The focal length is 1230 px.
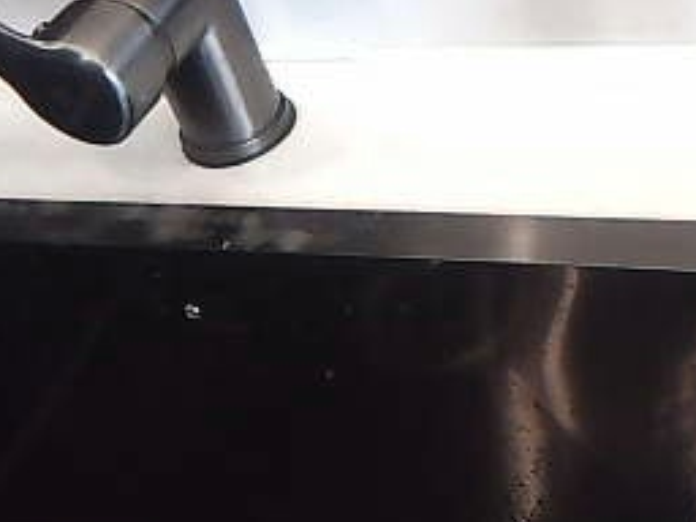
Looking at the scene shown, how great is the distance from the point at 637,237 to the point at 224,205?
0.174 metres

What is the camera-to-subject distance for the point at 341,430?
1.702ft

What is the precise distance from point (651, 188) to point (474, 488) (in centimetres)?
15.4

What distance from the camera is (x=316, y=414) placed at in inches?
20.40

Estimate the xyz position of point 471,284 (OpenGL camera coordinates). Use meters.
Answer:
(0.043, -0.008, -0.432)

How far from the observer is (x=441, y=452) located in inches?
19.82

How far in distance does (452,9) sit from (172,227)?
0.144 meters

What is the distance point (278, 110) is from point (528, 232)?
14.5 cm

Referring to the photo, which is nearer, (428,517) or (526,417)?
(526,417)

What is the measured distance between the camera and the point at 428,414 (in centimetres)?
49.1

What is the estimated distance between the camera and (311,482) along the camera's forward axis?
0.552 m

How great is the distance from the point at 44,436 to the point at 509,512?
0.221 meters

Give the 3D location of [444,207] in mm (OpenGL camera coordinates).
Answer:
(35, 19, -458)

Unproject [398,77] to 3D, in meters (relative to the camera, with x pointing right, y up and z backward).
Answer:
(0.021, 0.078, -0.529)

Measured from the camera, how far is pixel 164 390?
545 millimetres

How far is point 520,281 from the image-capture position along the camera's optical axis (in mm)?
421

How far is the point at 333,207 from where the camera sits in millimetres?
479

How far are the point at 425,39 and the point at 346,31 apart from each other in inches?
1.44

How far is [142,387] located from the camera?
0.549m
